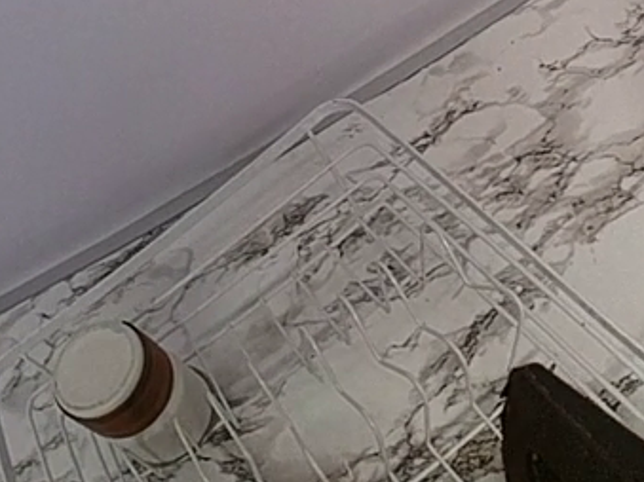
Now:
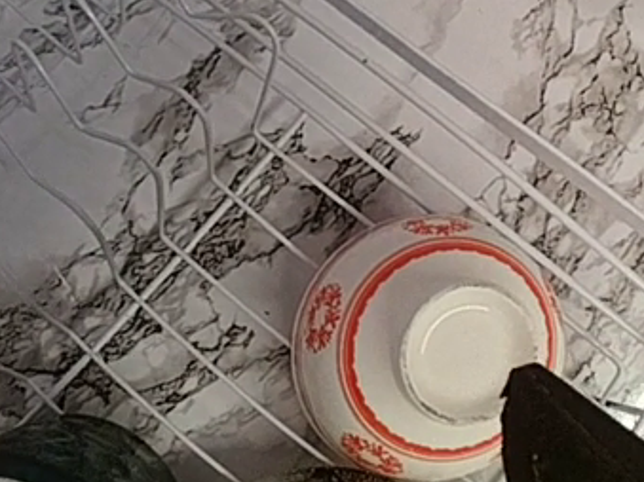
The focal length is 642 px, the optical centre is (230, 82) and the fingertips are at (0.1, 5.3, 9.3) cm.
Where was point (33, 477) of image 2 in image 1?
out of view
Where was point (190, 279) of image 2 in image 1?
out of view
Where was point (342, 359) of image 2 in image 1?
out of view
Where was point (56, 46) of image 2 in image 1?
[372, 298]
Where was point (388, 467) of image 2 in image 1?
out of view
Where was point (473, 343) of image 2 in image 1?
out of view
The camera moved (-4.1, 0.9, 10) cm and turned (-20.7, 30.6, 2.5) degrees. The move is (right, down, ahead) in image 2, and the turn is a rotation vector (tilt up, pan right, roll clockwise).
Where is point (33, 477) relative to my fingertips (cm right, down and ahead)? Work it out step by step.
Same point in image 1: out of view, so can't triangulate
Depth: about 16.0 cm
Right of the camera: about -5.9 cm
Down from the camera: about 11.8 cm
Offset = (right, down, depth) - fingertips = (-5.9, 11.8, 16.0) - (0.1, 5.3, 9.3) = (-6.0, 6.5, 6.7) cm
Would closing now pinch that exact spot? no
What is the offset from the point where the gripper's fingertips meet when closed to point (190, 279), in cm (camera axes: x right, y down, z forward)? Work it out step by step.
Same point in image 1: out of view, so can't triangulate
Depth: about 28.4 cm
Right of the camera: about -1.8 cm
Down from the camera: about 9.1 cm
Offset = (right, down, depth) - fingertips = (-1.8, 9.1, 28.4) - (0.1, 5.3, 9.3) = (-1.9, 3.8, 19.1) cm
Would closing now pinch that exact spot? no
